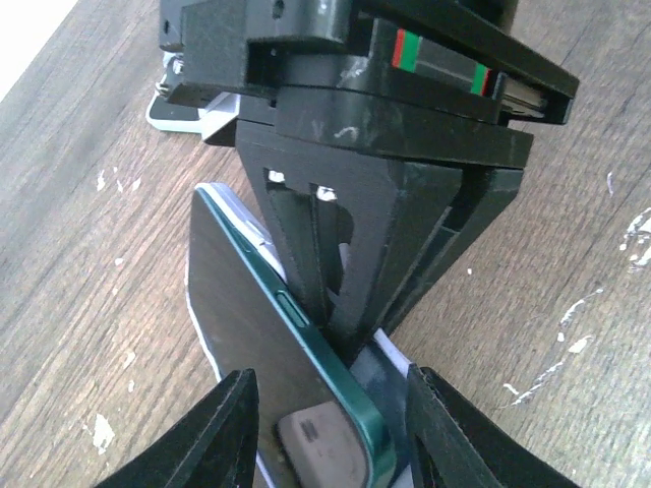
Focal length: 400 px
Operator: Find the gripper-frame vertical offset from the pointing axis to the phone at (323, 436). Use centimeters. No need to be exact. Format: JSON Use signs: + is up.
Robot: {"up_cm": -2}
